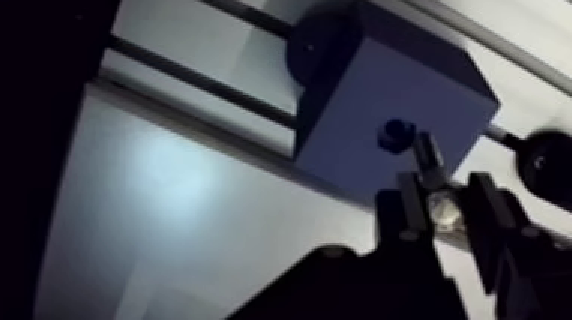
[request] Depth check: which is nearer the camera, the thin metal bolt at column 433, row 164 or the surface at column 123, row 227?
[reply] The thin metal bolt at column 433, row 164.
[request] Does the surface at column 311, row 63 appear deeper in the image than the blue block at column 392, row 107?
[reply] Yep.
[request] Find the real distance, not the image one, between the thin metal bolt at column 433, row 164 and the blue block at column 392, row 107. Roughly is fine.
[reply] 9 cm.
